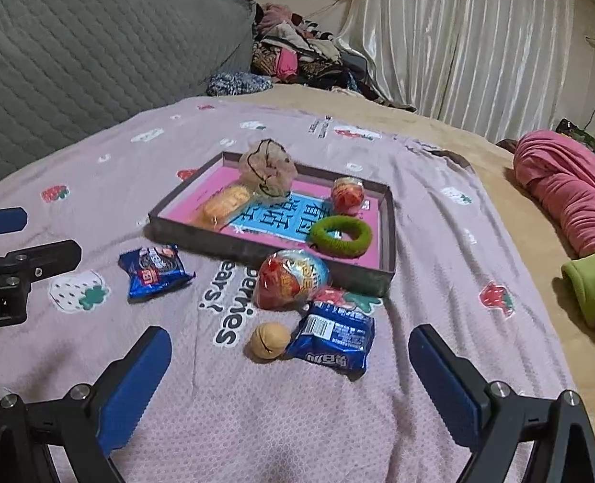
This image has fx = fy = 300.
Along the viewing direction, how far away is the spot at x=315, y=270 in centimeters? Roughly is fine. Reply in plain English. -> About 28 cm.
What is the distance between the camera and the spot at x=471, y=241 in centimeters? Roughly is fine. Reply in plain English. -> It's roughly 42 cm from the lens.
please estimate depth for the spot at x=504, y=331
I need it in centimeters. Roughly is fine. Reply in plain English. -> Estimated at 27 cm.
So how far away from us is the spot at x=333, y=7 in this picture in centimeters? Roughly is fine. Reply in plain English. -> Close to 201 cm.
The spot at x=189, y=135 vs the spot at x=275, y=23: is the first one nearer the camera? (yes/no) -> yes
At what distance from the camera does the spot at x=356, y=199 appear in centimeters? Roughly is fine. Reply in plain English. -> The camera is 40 cm from the spot at x=356, y=199.
